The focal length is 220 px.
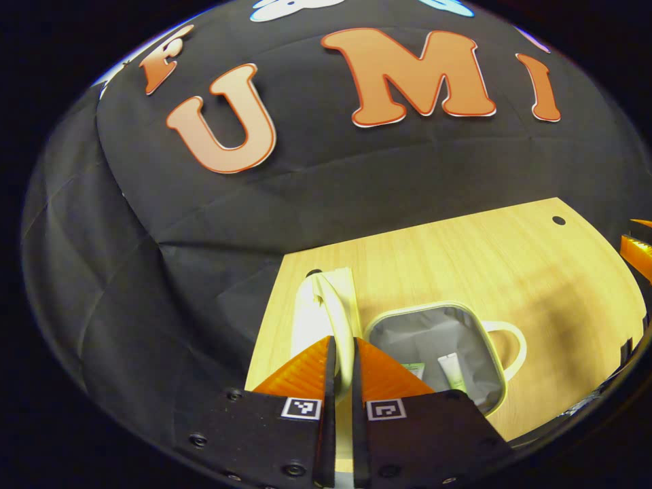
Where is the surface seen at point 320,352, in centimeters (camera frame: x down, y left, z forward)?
(7.1, 0.5, 11.2)

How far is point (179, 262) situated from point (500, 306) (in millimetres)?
1041

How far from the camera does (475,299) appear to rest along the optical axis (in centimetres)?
41.2

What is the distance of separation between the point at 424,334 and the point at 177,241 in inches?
33.29

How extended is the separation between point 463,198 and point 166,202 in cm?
96.1

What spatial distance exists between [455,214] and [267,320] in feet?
2.281

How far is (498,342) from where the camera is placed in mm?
303

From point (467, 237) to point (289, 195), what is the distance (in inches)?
21.90

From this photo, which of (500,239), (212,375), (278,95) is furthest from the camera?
(212,375)

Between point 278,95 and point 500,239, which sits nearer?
point 278,95

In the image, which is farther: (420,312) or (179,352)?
(179,352)

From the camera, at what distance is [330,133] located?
431mm

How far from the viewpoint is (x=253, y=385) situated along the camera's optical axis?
0.400 meters

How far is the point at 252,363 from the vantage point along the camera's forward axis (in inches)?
18.07

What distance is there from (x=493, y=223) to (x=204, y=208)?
949 millimetres

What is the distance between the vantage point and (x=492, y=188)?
20.28 inches

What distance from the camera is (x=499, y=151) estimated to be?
1.338ft

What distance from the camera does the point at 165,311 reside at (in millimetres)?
630

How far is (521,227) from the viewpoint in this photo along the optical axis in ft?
1.655

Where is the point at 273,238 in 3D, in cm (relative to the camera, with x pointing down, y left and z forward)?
(-2.2, 17.6, 71.1)

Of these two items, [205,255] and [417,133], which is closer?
[417,133]

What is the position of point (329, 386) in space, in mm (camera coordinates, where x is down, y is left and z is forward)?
(72, 0, 78)

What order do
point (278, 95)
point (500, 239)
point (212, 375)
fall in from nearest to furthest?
point (278, 95) < point (500, 239) < point (212, 375)
